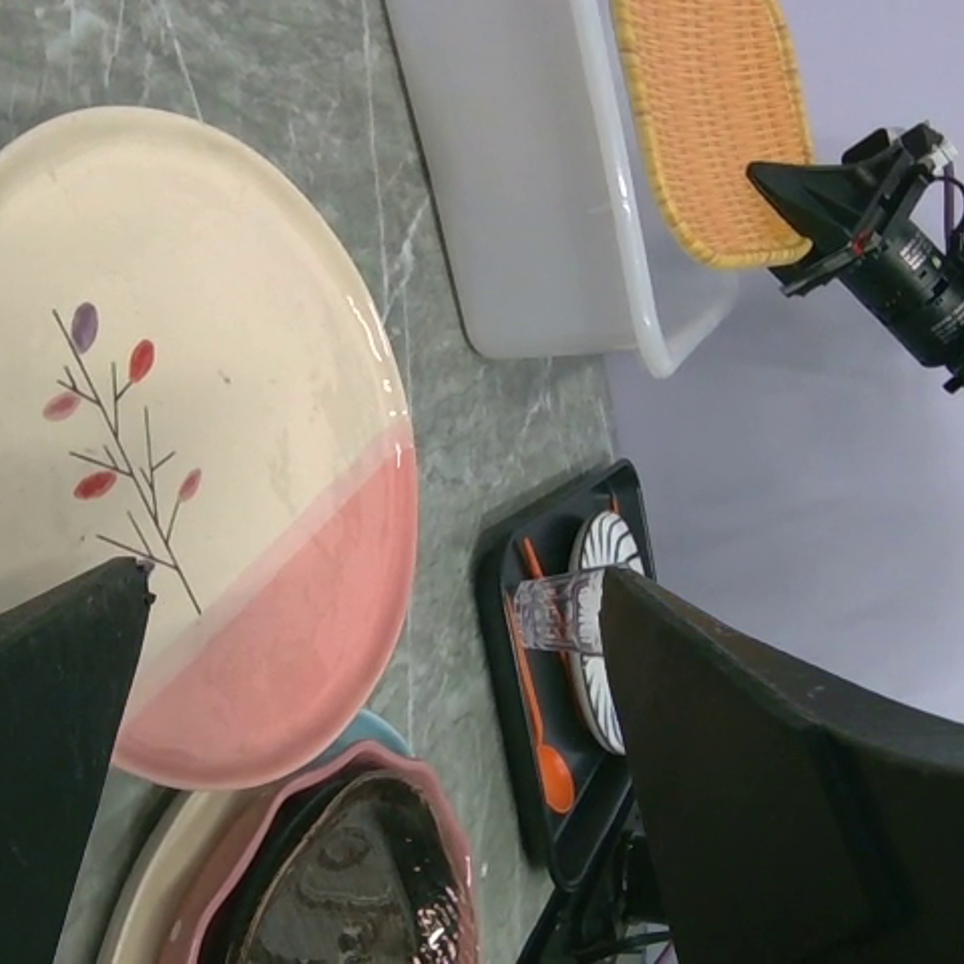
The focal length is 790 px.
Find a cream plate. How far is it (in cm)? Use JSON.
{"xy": [153, 370], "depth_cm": 22.9}
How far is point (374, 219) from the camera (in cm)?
43.5
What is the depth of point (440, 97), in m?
0.465
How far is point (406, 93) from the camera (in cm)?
48.4
